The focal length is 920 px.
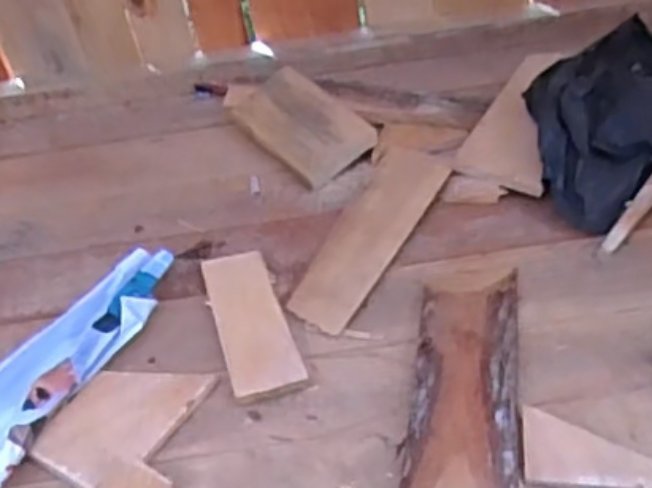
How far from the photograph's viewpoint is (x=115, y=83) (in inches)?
44.57

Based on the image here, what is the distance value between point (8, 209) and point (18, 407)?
0.33 m

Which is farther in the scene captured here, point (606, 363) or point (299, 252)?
point (299, 252)

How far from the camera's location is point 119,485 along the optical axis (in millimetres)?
684

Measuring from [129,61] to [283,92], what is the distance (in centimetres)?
22.5

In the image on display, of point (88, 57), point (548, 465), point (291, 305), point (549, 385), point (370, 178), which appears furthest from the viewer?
point (88, 57)

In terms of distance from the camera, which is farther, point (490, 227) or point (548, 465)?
point (490, 227)

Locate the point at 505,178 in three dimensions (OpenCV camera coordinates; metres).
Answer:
(0.178, -0.065, 0.919)

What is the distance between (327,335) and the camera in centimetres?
81.8

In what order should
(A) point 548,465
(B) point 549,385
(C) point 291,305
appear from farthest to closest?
(C) point 291,305 > (B) point 549,385 > (A) point 548,465

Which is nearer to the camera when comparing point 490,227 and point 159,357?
point 159,357

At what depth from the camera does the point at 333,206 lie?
94.9 centimetres

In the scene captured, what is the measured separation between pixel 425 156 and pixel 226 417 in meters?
0.37

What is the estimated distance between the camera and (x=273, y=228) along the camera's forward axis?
3.094ft

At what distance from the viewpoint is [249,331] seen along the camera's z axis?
0.81 meters

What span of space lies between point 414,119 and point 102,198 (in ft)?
1.17

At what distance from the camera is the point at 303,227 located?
0.93 meters

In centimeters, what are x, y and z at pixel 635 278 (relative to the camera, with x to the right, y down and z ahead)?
(28.4, 3.1, 85.0)

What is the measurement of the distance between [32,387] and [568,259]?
49.7 centimetres

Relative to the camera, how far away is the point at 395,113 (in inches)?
40.93

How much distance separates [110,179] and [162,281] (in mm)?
199

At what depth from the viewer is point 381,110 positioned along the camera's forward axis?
1.04 meters

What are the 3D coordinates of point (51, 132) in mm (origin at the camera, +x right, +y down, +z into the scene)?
(-327, -133, 1092)
